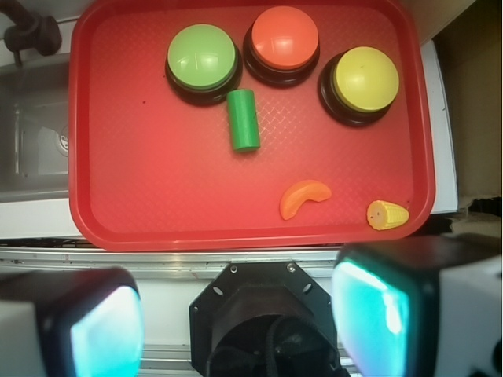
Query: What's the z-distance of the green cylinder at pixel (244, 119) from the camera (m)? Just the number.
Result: 0.270
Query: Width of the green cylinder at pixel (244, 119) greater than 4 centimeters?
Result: no
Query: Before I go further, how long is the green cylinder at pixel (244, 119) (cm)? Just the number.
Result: 6.5
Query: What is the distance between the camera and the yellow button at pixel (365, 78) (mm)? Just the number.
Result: 266
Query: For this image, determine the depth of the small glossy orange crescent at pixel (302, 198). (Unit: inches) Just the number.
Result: 11.2
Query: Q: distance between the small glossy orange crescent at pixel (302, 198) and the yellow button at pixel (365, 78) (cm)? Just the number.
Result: 14.3
